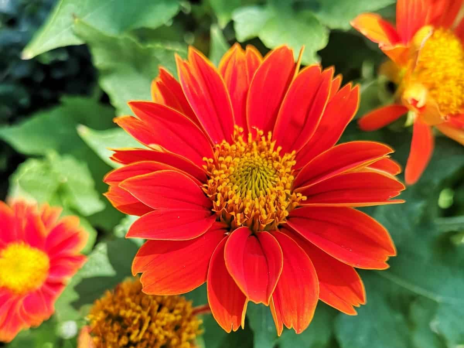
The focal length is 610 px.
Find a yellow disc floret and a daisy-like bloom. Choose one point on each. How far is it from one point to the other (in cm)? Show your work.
Yellow disc floret: at (251, 182), depth: about 14.8 cm
Daisy-like bloom: at (253, 188), depth: about 14.8 cm
Difference across the image: about 0.1 cm
Depth difference = 14.8 - 14.8 = 0.0 cm
Total distance = sqrt(difference across the image^2 + depth difference^2) = sqrt(0.1^2 + 0.0^2) = 0.1 cm
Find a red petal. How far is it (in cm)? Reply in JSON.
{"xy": [345, 235], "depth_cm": 13.6}
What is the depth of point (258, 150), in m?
0.152
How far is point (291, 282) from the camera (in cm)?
13.0
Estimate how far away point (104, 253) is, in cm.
16.7
